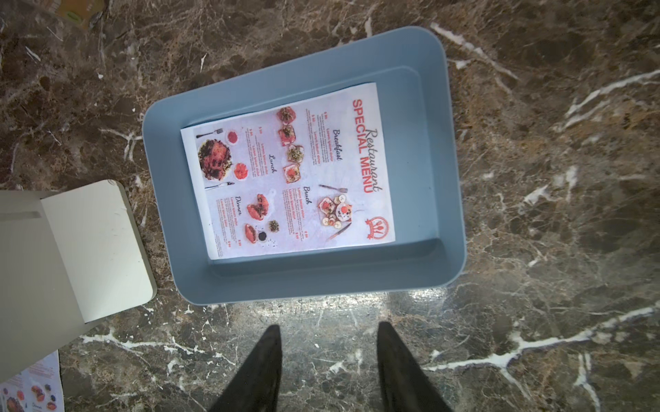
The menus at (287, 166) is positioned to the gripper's left.
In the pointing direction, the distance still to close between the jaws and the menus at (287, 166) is 0.16m.
